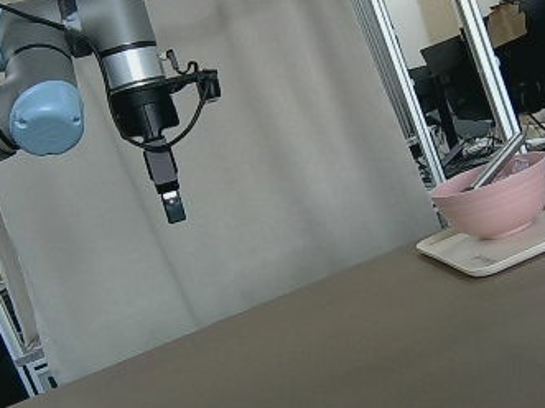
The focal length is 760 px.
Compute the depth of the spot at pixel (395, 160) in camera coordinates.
The depth at the spot at pixel (395, 160) is 197.6 centimetres.
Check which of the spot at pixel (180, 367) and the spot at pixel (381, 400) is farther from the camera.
Of the spot at pixel (180, 367) and the spot at pixel (381, 400), the one sitting further away is the spot at pixel (180, 367).
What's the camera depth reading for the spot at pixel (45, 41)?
The depth at the spot at pixel (45, 41) is 82.2 centimetres.
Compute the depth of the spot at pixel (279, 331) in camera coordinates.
The image puts the spot at pixel (279, 331) at a depth of 117.4 centimetres.
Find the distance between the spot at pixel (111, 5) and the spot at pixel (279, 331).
A straight line from the spot at pixel (111, 5) to the spot at pixel (279, 331) would be 55.9 centimetres long.
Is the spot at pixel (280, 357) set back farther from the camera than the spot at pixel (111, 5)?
yes
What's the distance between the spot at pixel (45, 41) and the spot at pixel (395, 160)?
From the spot at pixel (45, 41) to the spot at pixel (395, 160) it is 128.5 centimetres.
